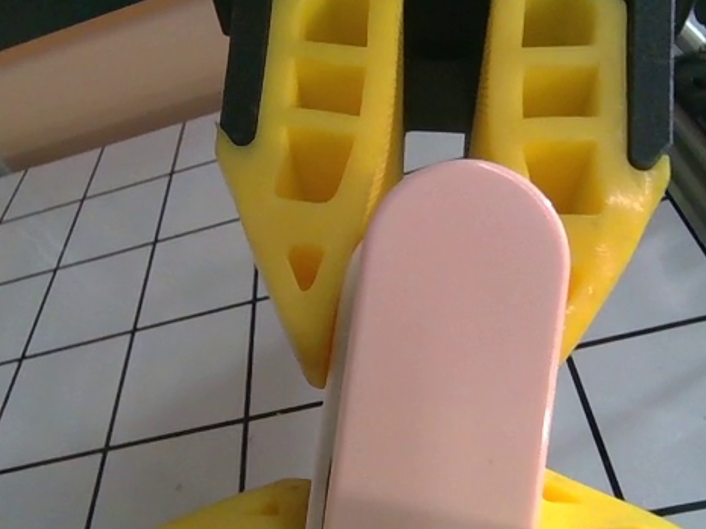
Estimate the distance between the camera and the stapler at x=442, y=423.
6.1 cm
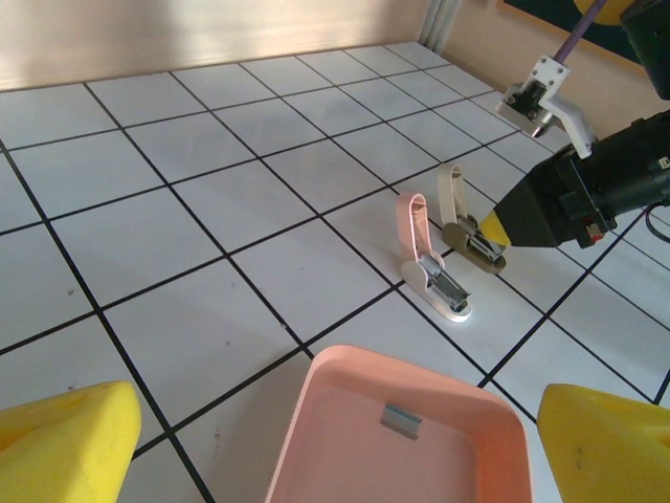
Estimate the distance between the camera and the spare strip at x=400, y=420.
26.7 cm
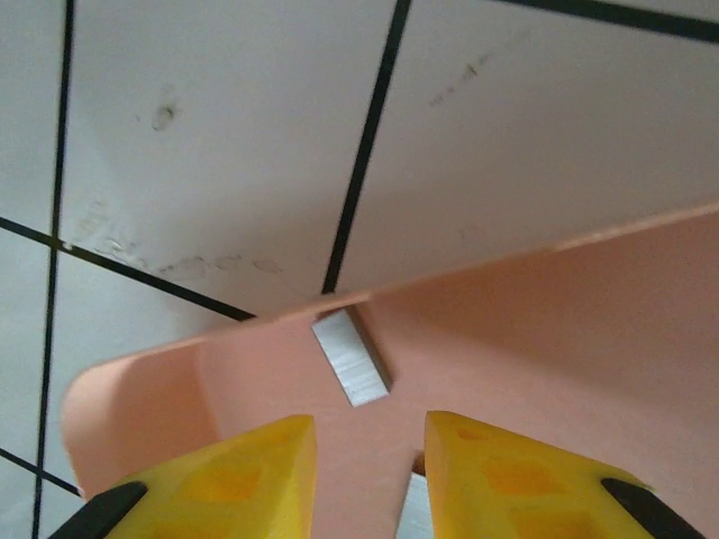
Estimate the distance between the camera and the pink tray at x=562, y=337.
11.1 cm
